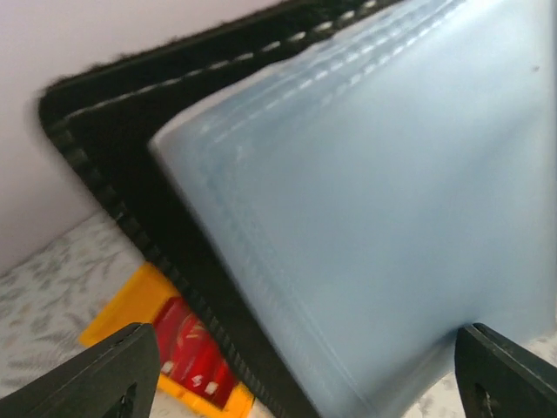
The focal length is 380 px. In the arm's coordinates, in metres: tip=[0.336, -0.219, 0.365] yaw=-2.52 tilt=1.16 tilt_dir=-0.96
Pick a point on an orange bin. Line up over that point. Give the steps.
Orange bin: pixel (134, 306)
Spot straight below the gripper: (308, 344)
Error right in the picture ≈ -0.190 m
Error up in the picture ≈ 0.158 m
Picture right, in the arm's axes = (cos(yaw), sin(yaw)) = (cos(-2.52), sin(-2.52)) = (-0.813, -0.582)
Picture up, in the arm's axes = (-sin(yaw), cos(yaw)) = (0.582, -0.813)
Move = error right * picture right + error up * picture up = -0.190 * (-0.813, -0.582) + 0.158 * (0.582, -0.813) = (0.246, -0.018) m
Goal = tip + move = (0.336, -0.219) + (0.246, -0.018) = (0.582, -0.237) m
Distance to move = sqrt(0.246^2 + (-0.018)^2) = 0.247 m
Lined up before moving (within 0.02 m)? 0.247 >= 0.02, so no
